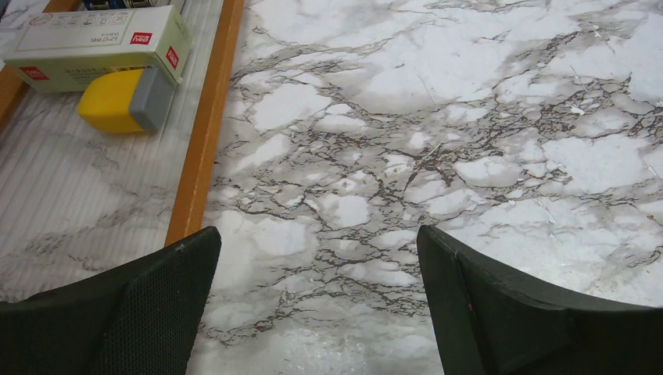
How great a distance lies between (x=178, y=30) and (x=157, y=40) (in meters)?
0.030

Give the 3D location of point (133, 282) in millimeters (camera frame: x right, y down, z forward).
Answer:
(-51, 23, 85)

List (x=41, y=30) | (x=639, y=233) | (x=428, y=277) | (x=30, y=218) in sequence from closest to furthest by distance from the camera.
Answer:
(x=428, y=277)
(x=639, y=233)
(x=30, y=218)
(x=41, y=30)

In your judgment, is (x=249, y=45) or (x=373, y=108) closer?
(x=373, y=108)

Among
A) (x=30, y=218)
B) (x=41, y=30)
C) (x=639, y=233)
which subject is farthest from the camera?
(x=41, y=30)

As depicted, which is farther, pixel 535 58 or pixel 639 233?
pixel 535 58

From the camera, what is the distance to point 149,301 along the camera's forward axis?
92 mm

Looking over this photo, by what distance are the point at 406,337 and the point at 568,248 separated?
0.339 ft

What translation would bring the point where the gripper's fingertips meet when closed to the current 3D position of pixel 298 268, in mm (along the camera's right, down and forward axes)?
(-13, 25, 42)

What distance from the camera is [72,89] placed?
0.837ft

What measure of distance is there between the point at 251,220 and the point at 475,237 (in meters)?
0.132

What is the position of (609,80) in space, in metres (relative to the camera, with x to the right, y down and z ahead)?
(0.197, -0.080, 0.241)

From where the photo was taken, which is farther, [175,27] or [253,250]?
[175,27]

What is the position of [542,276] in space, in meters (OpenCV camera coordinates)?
(0.111, 0.045, 0.179)

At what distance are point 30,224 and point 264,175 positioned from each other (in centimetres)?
15.2

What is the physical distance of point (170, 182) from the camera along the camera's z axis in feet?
0.729

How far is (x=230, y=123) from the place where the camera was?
24.6 centimetres

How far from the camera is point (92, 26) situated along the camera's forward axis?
24.3cm

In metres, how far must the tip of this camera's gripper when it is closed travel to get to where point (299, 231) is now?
0.054

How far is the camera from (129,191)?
0.221 m

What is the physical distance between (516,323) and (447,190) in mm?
142

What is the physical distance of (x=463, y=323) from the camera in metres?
0.100

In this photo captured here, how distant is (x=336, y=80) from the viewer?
0.259 metres

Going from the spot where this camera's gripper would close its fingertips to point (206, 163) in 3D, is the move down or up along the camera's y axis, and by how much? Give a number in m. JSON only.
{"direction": "up", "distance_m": 0.036}

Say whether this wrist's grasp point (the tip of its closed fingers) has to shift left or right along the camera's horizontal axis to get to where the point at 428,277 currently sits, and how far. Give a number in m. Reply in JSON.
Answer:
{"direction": "right", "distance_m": 0.045}

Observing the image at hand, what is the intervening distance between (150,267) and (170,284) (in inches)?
0.42

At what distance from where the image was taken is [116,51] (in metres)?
0.228
